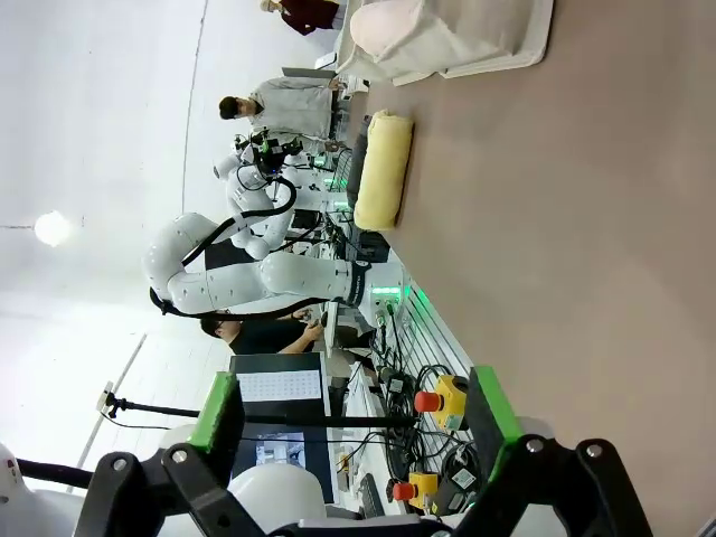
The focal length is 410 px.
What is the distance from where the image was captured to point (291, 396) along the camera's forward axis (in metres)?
1.327

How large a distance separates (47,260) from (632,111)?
215.12 inches

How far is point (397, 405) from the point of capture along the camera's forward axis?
1.014 meters

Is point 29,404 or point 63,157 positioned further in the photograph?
point 63,157

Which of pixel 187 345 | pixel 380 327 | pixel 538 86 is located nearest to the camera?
pixel 538 86

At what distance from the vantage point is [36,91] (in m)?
3.366

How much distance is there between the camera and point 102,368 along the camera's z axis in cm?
302.0

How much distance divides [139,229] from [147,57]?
80.80 inches

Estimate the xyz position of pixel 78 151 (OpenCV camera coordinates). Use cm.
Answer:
(-326.0, -144.8, 378.8)

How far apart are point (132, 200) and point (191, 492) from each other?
4.951m

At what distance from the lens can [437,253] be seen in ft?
1.812

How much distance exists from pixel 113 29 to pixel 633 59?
17.276 feet

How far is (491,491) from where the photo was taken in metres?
0.078

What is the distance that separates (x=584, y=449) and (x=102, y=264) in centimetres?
520.0

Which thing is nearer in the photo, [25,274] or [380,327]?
[380,327]

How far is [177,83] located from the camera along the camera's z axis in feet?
13.139

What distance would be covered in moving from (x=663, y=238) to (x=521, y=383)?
0.184 meters

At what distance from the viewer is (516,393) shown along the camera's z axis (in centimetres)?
33.7

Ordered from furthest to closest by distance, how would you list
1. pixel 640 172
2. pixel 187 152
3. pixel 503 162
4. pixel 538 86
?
pixel 187 152, pixel 503 162, pixel 538 86, pixel 640 172

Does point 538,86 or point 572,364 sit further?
point 538,86

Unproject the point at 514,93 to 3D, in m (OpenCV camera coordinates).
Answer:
(0.162, -0.191, 0.376)

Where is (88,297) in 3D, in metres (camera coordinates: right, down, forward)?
(-3.025, 0.235, 3.860)

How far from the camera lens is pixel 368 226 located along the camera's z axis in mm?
743
